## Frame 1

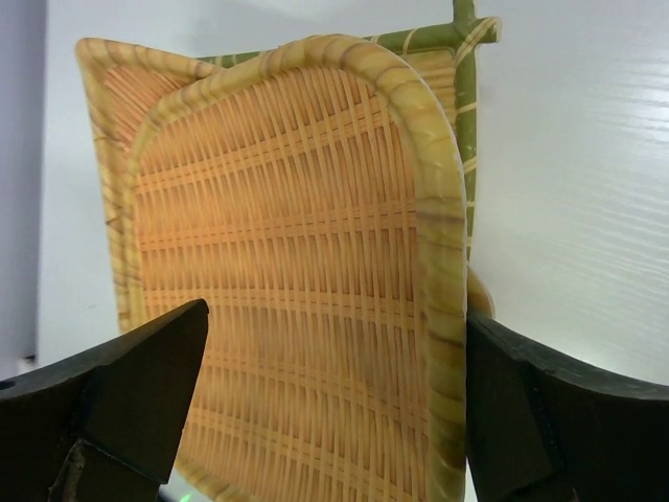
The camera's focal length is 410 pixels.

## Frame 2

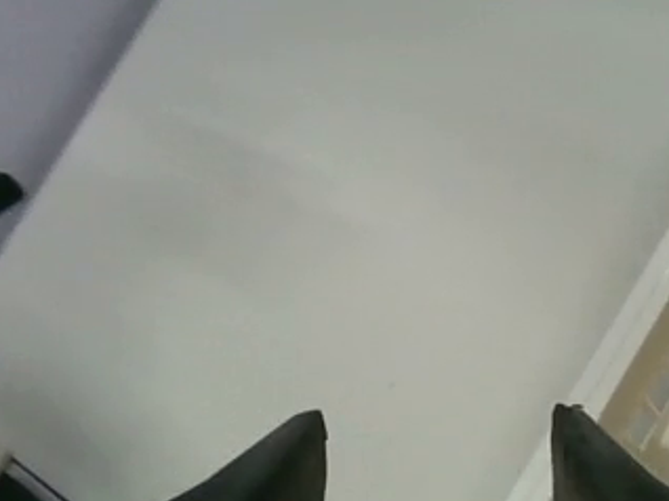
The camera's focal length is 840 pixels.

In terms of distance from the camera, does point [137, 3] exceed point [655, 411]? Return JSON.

{"estimate": true}

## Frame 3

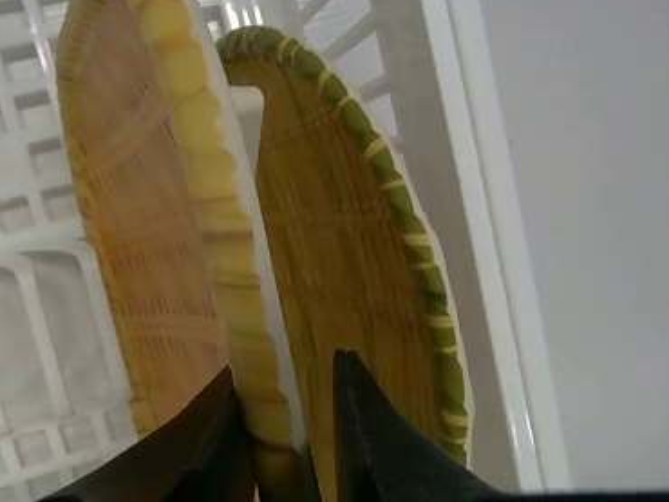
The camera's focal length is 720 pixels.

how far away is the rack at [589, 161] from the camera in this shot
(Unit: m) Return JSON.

{"estimate_m": 0.37}

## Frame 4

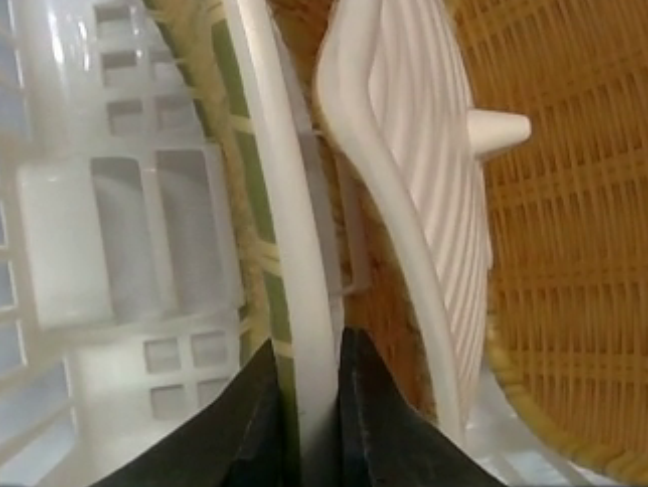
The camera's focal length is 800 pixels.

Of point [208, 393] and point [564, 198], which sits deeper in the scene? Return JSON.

{"estimate": "point [208, 393]"}

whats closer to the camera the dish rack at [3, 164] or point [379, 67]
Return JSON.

{"estimate": "point [379, 67]"}

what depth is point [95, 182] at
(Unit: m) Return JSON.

{"estimate_m": 0.29}

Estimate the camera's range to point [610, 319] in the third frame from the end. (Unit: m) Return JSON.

{"estimate_m": 0.49}

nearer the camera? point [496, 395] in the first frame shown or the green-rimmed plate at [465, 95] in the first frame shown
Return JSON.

{"estimate": "point [496, 395] in the first frame shown"}

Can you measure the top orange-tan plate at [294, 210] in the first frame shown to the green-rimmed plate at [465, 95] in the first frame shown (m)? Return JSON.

{"estimate_m": 0.08}

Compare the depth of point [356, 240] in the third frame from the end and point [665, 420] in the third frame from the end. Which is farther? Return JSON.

{"estimate": "point [356, 240] in the third frame from the end"}

